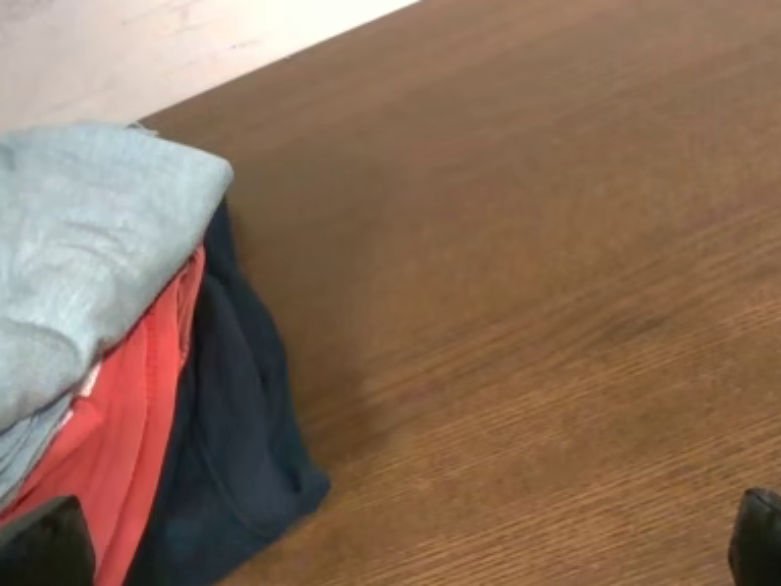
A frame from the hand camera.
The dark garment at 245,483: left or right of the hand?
Left
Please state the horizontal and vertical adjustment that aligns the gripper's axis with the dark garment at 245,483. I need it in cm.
Left: 6.0 centimeters and down: 8.9 centimeters
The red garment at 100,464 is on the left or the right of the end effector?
Left
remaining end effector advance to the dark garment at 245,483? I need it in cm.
Approx. 10.7 centimeters
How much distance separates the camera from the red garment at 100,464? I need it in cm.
Approx. 21.2 centimeters
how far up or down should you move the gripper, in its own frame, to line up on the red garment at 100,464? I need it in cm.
Down: 7.1 centimeters
